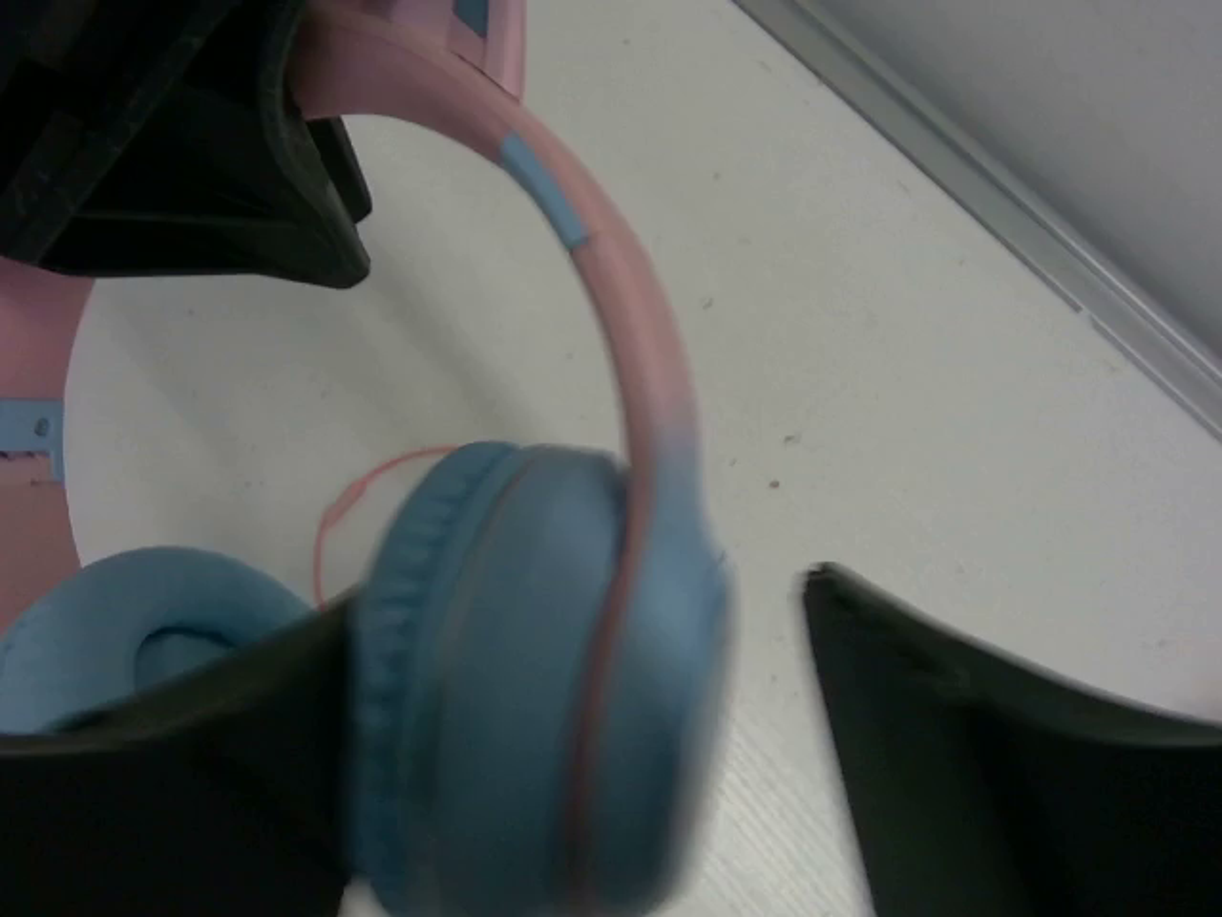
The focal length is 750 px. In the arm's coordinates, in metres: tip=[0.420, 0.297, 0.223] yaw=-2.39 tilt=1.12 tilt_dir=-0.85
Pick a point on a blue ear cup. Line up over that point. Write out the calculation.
Blue ear cup: pixel (434, 650)
Spot straight below the gripper: (577, 645)
Gap right in the image ≈ -0.026 m
Gap up in the image ≈ -0.014 m
Image right, in the arm's axes = (cos(yaw), sin(yaw)) = (cos(-2.39), sin(-2.39)) = (-0.731, -0.683)
Image up, in the arm's axes = (-sin(yaw), cos(yaw)) = (0.683, -0.731)
Move = gap right · image right + gap up · image up = -0.026 · (-0.731, -0.683) + (-0.014) · (0.683, -0.731) = (0.009, 0.028) m
Goal = tip + move = (0.420, 0.297) + (0.009, 0.028) = (0.429, 0.325) m
Length of the move = √(0.009² + 0.028²) = 0.029 m
Lined up already (within 0.02 m)? 0.029 ≥ 0.02, so no
